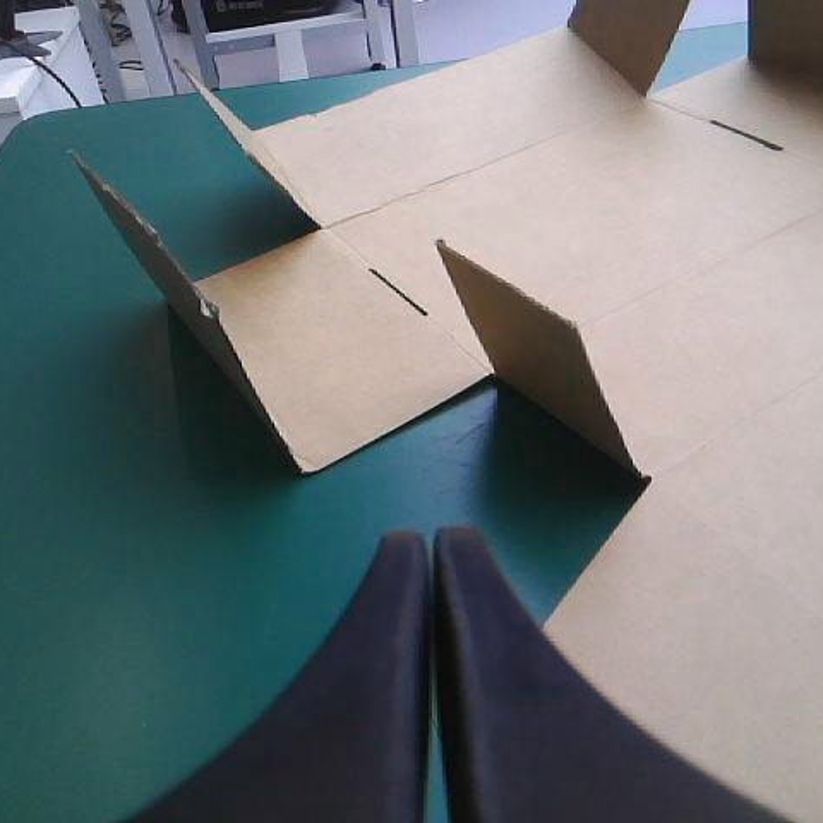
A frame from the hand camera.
How far is the box at (770, 343) from my fingertips? Report lengths in cm. 33.3 centimetres.
